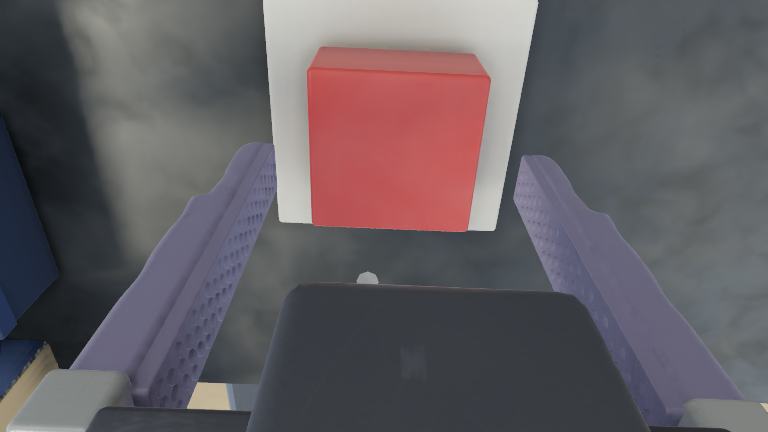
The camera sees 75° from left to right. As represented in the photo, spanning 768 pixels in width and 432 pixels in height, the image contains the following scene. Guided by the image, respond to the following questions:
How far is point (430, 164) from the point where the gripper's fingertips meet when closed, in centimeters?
2.9

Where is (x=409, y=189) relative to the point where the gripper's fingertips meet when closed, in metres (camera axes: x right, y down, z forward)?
(0.006, 0.004, 0.031)

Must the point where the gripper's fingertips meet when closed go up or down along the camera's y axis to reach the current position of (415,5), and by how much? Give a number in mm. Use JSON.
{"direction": "up", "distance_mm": 69}

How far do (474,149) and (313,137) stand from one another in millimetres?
61

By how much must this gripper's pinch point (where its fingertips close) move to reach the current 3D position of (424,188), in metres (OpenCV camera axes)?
(0.012, 0.004, 0.030)

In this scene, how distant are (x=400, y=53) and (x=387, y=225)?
0.229 ft

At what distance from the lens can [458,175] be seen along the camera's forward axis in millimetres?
195

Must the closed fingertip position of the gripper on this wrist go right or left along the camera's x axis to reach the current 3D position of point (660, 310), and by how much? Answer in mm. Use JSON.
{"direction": "right", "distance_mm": 50}

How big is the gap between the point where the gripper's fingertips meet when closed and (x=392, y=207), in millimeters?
37

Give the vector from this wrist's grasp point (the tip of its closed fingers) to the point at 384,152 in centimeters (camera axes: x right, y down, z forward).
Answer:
(-0.4, -0.9, 2.2)

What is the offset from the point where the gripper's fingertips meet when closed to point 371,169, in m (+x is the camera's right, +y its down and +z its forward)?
(-0.009, -0.003, 0.026)

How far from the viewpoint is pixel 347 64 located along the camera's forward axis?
0.594 feet

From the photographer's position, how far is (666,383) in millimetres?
83

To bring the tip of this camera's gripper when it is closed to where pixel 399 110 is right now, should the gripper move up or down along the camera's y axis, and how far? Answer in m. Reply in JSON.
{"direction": "up", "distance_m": 0.024}

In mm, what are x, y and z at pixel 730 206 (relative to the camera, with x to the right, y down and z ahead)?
(206, -6, 295)

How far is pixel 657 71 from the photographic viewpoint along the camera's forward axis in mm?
255

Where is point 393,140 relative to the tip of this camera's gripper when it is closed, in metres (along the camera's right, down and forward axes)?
(-0.001, -0.014, 0.020)

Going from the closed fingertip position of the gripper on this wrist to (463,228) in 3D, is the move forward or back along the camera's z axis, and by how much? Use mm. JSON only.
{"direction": "forward", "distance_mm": 40}

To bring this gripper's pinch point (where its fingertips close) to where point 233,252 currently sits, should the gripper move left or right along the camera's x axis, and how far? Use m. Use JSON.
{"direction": "left", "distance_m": 0.041}

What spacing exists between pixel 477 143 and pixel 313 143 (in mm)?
62
